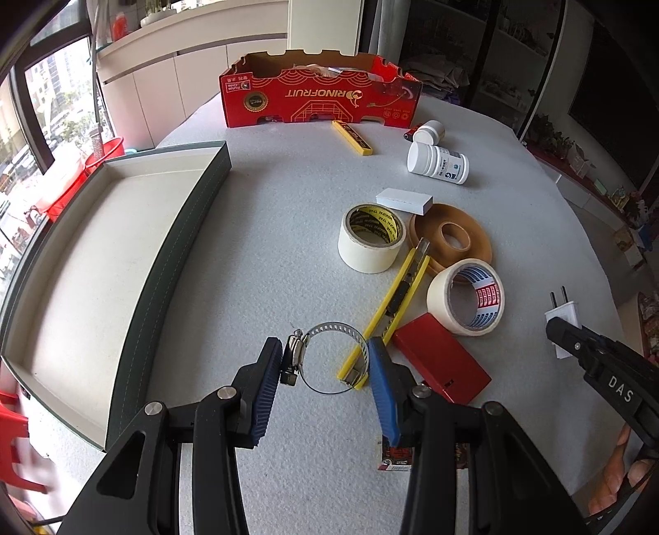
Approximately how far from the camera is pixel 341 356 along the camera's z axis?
15.5 cm

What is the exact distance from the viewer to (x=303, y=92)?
0.901 feet

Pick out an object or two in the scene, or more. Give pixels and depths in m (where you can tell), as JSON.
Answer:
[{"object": "plug", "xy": [562, 312]}, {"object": "metal hose clamp", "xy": [335, 326]}, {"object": "red cardboard box", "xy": [321, 95], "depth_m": 0.281}, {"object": "brown tape ring", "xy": [453, 234]}, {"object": "yellow utility knife", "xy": [395, 296], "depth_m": 0.162}]

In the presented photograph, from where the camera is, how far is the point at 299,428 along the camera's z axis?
0.427ft

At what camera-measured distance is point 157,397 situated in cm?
12.8

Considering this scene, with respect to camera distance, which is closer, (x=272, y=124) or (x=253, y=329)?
(x=253, y=329)

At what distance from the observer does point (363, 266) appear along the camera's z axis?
0.598 feet

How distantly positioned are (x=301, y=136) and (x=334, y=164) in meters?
0.082

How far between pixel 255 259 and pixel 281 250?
21 millimetres

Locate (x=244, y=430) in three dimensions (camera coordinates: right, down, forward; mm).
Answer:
(-23, 44, 63)

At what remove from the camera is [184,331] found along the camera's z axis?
0.155 meters

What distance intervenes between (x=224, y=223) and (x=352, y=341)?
14.6cm

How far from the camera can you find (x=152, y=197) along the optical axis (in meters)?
0.220

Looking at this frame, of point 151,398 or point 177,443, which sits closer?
point 177,443

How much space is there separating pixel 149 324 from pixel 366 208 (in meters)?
0.176

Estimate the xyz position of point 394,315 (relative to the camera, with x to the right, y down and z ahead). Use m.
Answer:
(0.046, 0.022, 0.158)

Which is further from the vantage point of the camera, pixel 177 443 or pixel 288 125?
pixel 288 125

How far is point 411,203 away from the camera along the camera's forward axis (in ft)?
0.652
